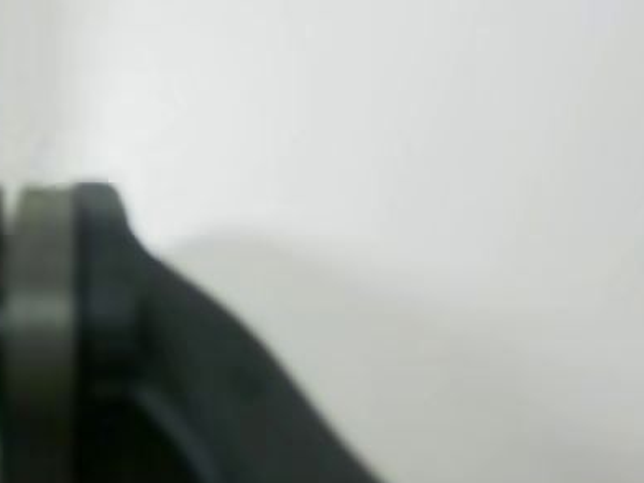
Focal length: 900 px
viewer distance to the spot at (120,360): 8.7 cm.
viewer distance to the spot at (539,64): 11.6 cm.
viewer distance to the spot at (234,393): 8.0 cm.
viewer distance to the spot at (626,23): 11.5 cm.
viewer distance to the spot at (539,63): 11.6 cm.
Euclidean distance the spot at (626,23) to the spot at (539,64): 0.9 cm.
